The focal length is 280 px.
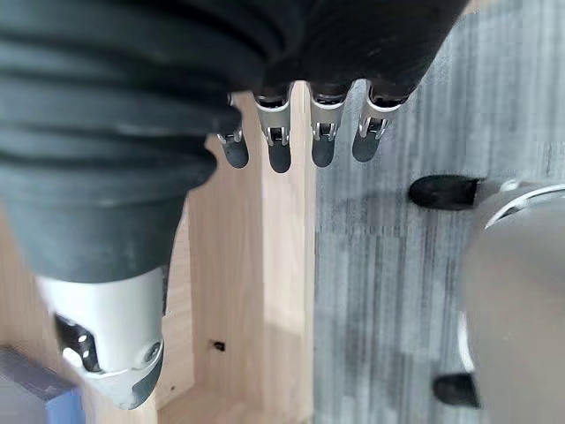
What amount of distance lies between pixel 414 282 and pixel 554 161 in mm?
319

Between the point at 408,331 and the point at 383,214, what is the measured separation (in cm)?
25.9

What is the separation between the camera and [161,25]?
38mm

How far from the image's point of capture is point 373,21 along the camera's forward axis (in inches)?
2.25

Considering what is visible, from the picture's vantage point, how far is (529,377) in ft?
0.325

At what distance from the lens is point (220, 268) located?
27.58 inches

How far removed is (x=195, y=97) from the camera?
49 mm

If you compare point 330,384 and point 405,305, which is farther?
point 330,384

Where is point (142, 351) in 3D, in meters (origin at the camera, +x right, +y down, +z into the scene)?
(-0.029, 0.029, 0.064)

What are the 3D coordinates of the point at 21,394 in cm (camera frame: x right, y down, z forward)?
(-31.3, 21.5, 34.3)

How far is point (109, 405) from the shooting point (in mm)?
334

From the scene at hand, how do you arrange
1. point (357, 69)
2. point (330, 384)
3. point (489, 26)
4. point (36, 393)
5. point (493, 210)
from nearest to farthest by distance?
point (357, 69), point (493, 210), point (36, 393), point (489, 26), point (330, 384)

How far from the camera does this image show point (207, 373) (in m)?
0.745

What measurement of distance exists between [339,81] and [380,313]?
24.98 inches

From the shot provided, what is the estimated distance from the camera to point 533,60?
0.472 meters

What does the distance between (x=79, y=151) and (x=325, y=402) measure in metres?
0.813

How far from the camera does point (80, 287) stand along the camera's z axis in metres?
0.050

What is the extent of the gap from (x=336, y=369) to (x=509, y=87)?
681 millimetres

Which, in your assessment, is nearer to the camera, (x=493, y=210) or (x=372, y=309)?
(x=493, y=210)

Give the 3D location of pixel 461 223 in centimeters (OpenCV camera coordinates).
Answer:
(37.3, -0.2, 53.8)

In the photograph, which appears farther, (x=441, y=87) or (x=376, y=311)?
(x=376, y=311)

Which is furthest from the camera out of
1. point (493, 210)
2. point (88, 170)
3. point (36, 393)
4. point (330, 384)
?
point (330, 384)

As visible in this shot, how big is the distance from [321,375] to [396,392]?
0.560 ft
